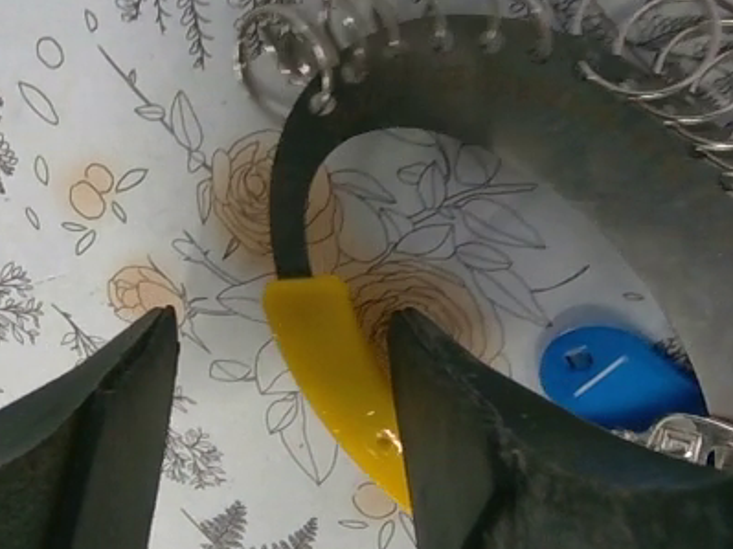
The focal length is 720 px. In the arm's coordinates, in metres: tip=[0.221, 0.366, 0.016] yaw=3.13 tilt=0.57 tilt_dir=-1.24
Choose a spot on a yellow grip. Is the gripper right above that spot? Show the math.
Yellow grip: pixel (324, 347)
Going straight down, the gripper lands at: (284, 321)
Gap right in the image: about 0.009 m
Gap up in the image: about -0.003 m
Image right, in the arm's axes = (cos(yaw), sin(yaw)) = (cos(3.13), sin(3.13)) = (-1.000, 0.012)
Image up, in the arm's axes = (-sin(yaw), cos(yaw)) = (-0.012, -1.000)
Move = gap right * image right + gap up * image up = 0.009 * (-1.000, 0.012) + (-0.003) * (-0.012, -1.000) = (-0.009, 0.003) m
Goal = tip + move = (0.221, 0.366) + (-0.009, 0.003) = (0.212, 0.369) m
Length of the move = sqrt((-0.009)^2 + 0.003^2) = 0.009 m
Lined up (within 0.02 m)? 0.009 < 0.02, so yes
